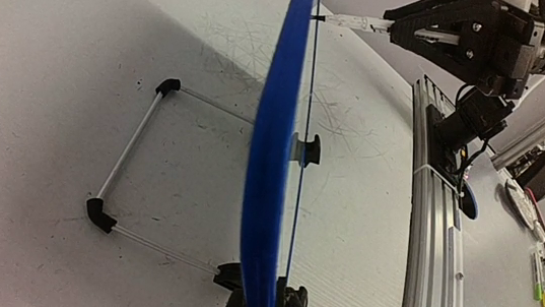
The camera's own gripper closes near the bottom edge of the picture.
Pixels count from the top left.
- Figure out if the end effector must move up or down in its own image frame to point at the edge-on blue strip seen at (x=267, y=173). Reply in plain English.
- For the fingers to point right at the edge-on blue strip, the wrist-cam view says move up.
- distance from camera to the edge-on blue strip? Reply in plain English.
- The image puts the edge-on blue strip at a depth of 50 mm.
